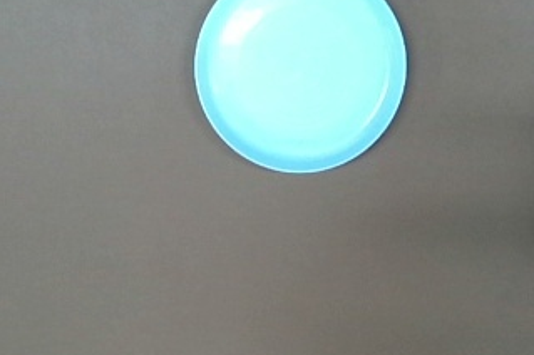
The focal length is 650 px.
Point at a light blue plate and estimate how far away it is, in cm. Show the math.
Position in the image: (302, 57)
Opposite edges: (195, 66), (405, 66)
Apparent size = 405 - 195 = 210 px
Actual size ~ 18.5 cm
Distance = focal length * actual size / apparent size = 650 * 18.5 / 210 = 57.3 cm
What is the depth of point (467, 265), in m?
0.604
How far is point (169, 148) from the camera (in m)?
0.606
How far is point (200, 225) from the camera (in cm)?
61.7
